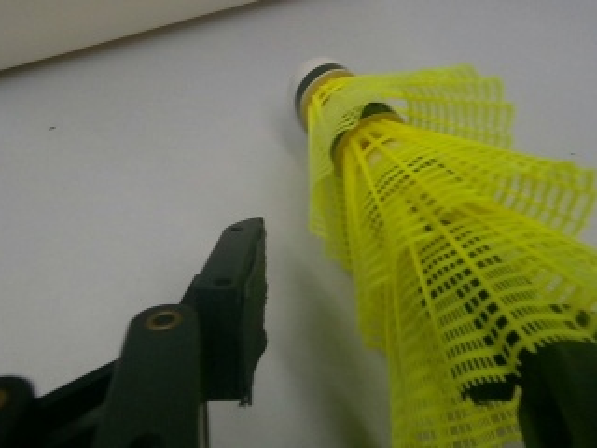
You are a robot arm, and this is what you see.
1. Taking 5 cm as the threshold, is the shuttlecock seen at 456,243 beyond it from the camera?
yes
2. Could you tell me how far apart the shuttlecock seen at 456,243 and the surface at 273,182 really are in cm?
approx. 8.9 cm
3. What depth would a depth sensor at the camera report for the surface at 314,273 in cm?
approx. 13.0 cm
